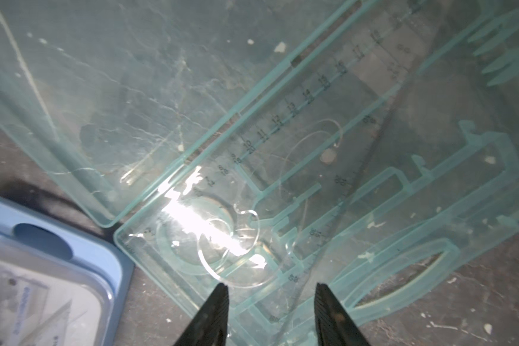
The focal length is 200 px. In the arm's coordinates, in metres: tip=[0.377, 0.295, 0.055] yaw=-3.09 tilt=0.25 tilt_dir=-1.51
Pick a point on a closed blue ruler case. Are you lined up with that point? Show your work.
Closed blue ruler case: at (61, 277)
Spot straight below the gripper: (276, 244)
Gap right in the picture ≈ -0.134 m
Gap up in the picture ≈ -0.013 m
Picture right, in the arm's axes = (cos(yaw), sin(yaw)) = (cos(-3.09), sin(-3.09)) = (-0.999, -0.052)
Picture up, in the arm's axes = (-sin(yaw), cos(yaw)) = (0.052, -0.999)
Move = gap right · picture right + gap up · picture up = -0.134 · (-0.999, -0.052) + (-0.013) · (0.052, -0.999) = (0.133, 0.020) m
New position = tip + move = (0.377, 0.295) + (0.133, 0.020) = (0.510, 0.315) m
Length of the move = √(0.133² + 0.020²) = 0.134 m
Lined up (within 0.02 m)? 0.134 ≥ 0.02, so no
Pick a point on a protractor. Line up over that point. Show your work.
Protractor: at (234, 256)
Spot straight below the gripper: (276, 244)
Gap right in the picture ≈ -0.028 m
Gap up in the picture ≈ -0.009 m
Picture right, in the arm's axes = (cos(yaw), sin(yaw)) = (cos(-3.09), sin(-3.09)) = (-0.999, -0.052)
Picture up, in the arm's axes = (-sin(yaw), cos(yaw)) = (0.052, -0.999)
Move = gap right · picture right + gap up · picture up = -0.028 · (-0.999, -0.052) + (-0.009) · (0.052, -0.999) = (0.028, 0.010) m
New position = tip + move = (0.377, 0.295) + (0.028, 0.010) = (0.405, 0.305) m
Length of the move = √(0.028² + 0.010²) = 0.030 m
Lined up to begin with (within 0.02 m)? 0.030 ≥ 0.02, so no
